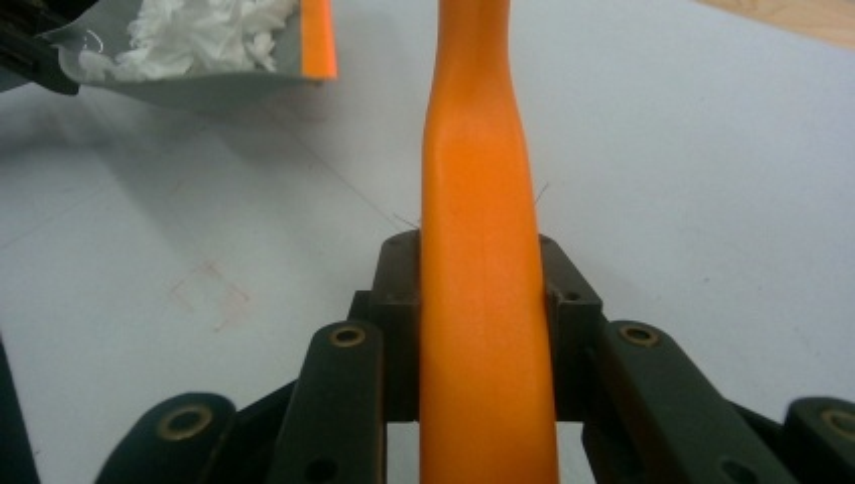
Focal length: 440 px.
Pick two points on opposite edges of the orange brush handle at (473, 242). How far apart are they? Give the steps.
Physical size ≈ 2.2 cm
Opposite edges: (422, 244), (537, 240)
Size in pixels = √((537 − 422)² + (244 − 240)²) = 115 px
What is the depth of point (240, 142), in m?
0.306
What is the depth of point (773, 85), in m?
0.276
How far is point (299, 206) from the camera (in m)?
0.266
